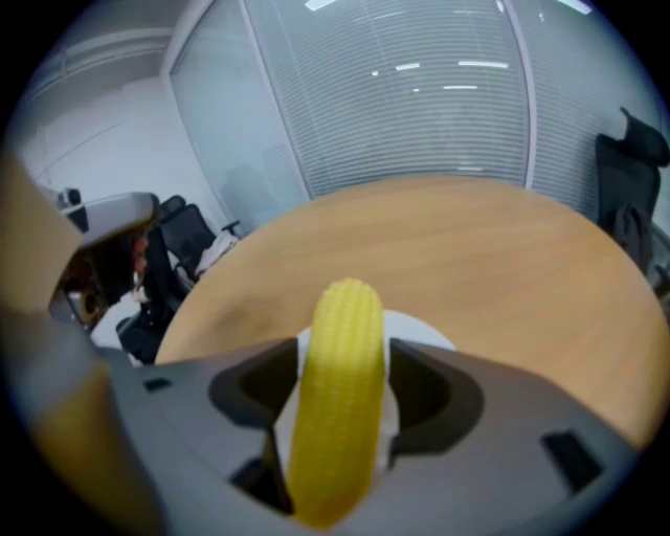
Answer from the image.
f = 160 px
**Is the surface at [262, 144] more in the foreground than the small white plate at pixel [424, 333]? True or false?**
False.

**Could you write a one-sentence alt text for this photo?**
A gripper's jaws surround an ear of corn beside a round table in an office with glass walls.

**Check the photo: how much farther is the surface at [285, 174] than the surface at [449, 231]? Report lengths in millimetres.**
By about 626 millimeters.

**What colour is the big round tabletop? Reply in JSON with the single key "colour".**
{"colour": "light brown"}

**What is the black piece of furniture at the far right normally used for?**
Sitting on

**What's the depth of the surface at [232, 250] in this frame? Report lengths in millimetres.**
It's roughly 405 millimeters from the lens.

